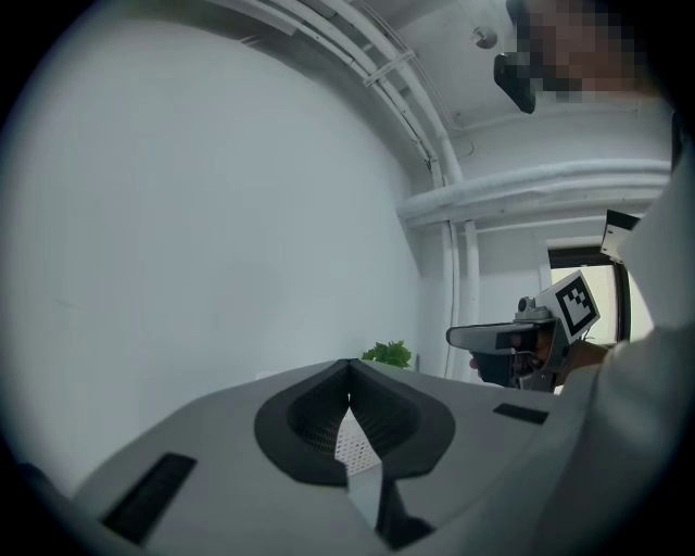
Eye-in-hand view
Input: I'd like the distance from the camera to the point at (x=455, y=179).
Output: About 98 cm
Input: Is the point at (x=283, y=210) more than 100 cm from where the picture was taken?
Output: Nope
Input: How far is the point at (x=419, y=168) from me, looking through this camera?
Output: About 164 cm
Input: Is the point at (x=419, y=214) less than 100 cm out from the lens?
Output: Nope
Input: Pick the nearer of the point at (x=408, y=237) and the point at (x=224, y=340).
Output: The point at (x=224, y=340)
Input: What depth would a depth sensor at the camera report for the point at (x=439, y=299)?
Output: About 144 cm
